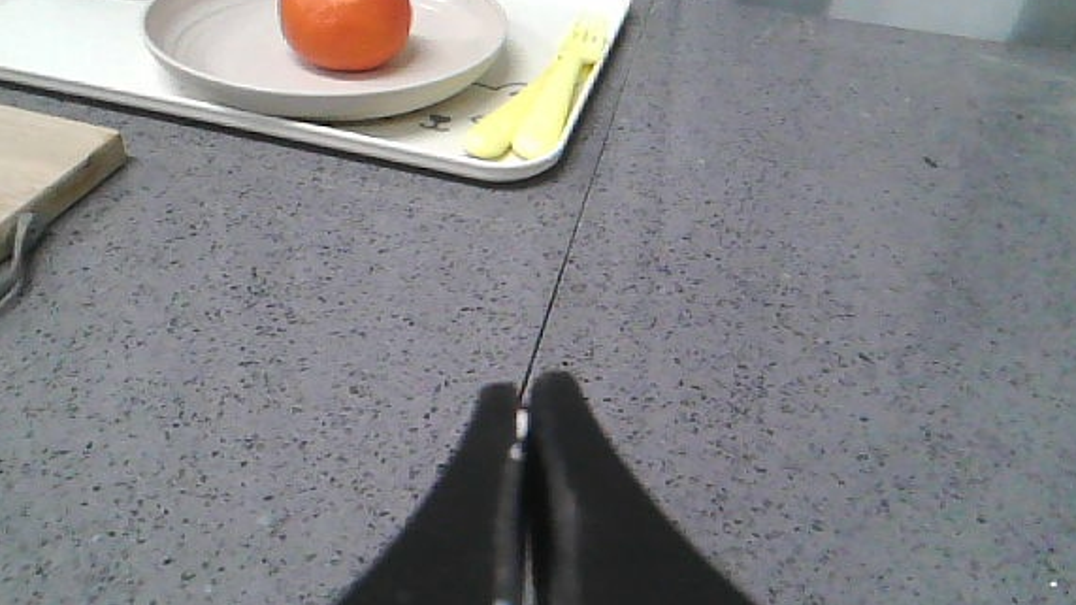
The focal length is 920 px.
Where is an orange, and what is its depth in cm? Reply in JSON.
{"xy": [345, 4], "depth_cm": 48.0}
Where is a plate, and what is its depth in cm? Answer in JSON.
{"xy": [211, 27], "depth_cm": 54.7}
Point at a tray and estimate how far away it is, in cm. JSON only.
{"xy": [31, 27], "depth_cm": 53.4}
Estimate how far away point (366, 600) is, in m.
0.070
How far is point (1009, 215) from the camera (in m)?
0.437
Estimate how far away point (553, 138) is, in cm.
44.8
